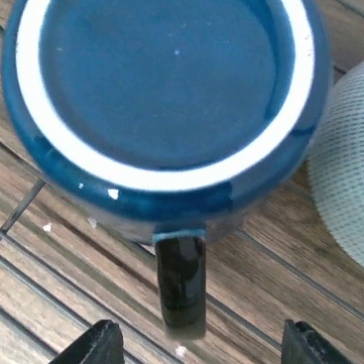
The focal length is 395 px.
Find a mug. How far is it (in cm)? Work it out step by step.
Pixel: (164, 93)
Opposite edges: (7, 23), (283, 181)
Size in the image = √((283 − 7)² + (181 − 23)²) = 318 px
Real size ≈ 7.5 cm
Distance = focal length × real size ÷ size in the image = 395 × 7.5 ÷ 318 = 9.3 cm
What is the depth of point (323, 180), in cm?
15.9
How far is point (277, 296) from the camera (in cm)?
18.9
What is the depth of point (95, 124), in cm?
8.8
